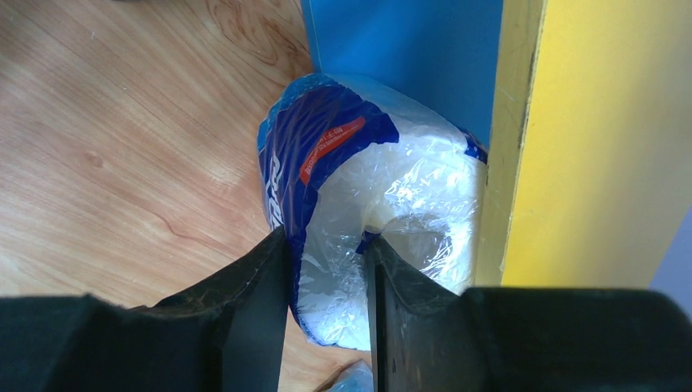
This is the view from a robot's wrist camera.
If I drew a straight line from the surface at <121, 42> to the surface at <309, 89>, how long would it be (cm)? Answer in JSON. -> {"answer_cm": 9}
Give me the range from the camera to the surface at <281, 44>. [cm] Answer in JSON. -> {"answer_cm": 20}
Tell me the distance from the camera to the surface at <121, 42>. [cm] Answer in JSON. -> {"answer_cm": 16}
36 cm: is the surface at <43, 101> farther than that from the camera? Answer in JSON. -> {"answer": false}
